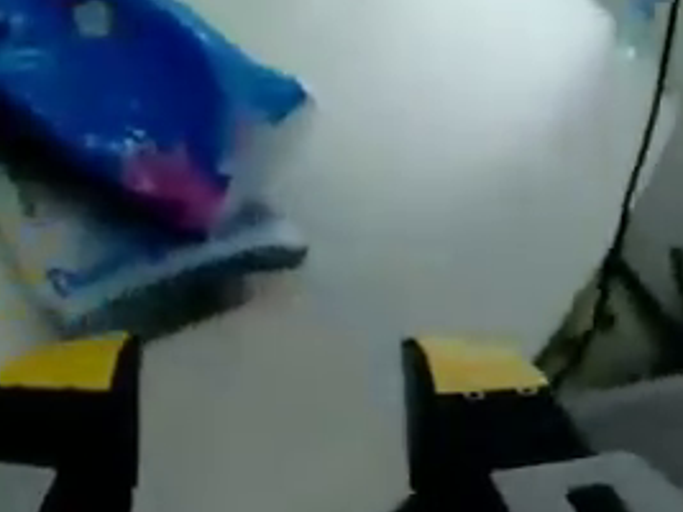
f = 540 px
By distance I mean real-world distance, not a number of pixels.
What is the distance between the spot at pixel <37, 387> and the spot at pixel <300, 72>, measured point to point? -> 27.5 centimeters.
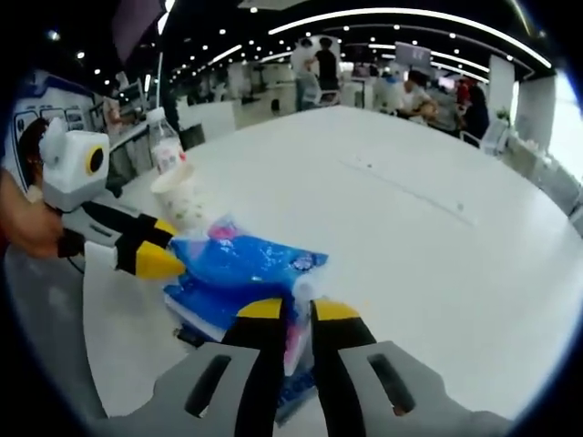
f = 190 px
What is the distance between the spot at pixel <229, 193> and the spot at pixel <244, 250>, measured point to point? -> 19.5 centimeters.
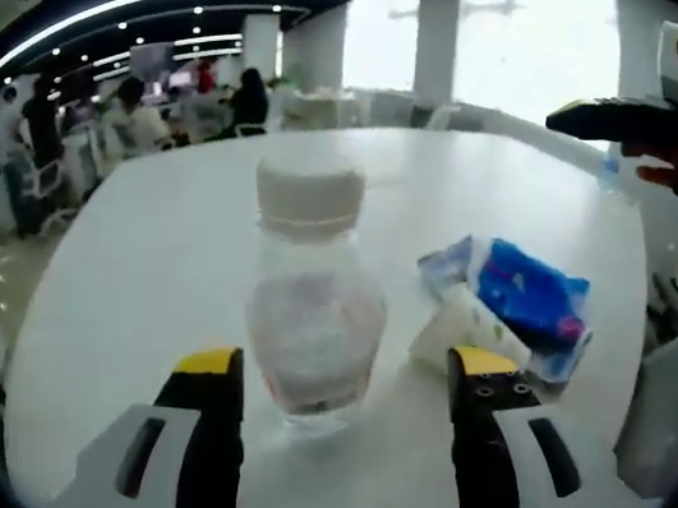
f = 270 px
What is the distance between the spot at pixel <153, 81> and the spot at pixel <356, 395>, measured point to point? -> 343.8 centimeters.
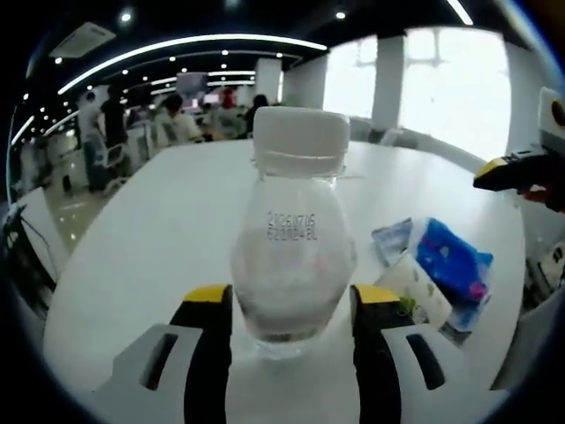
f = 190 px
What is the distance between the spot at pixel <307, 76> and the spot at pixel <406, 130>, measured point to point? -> 352.3 centimeters.
